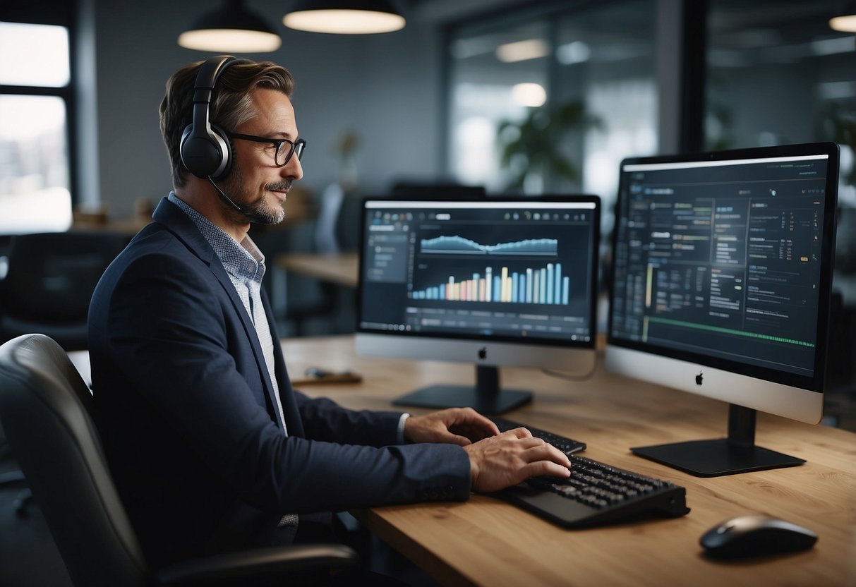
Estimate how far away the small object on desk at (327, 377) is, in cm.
197.8
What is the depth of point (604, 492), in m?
1.121
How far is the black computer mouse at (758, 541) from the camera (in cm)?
98.1
